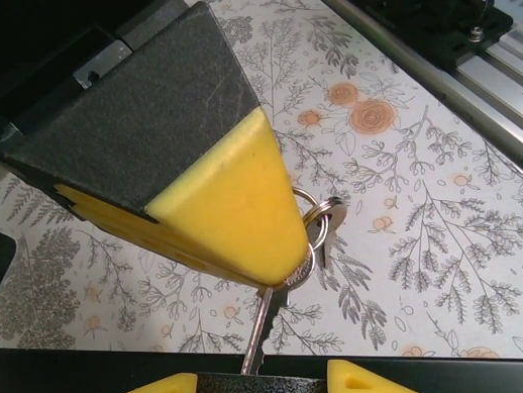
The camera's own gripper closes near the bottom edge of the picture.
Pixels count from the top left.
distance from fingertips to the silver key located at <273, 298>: 2.2 centimetres
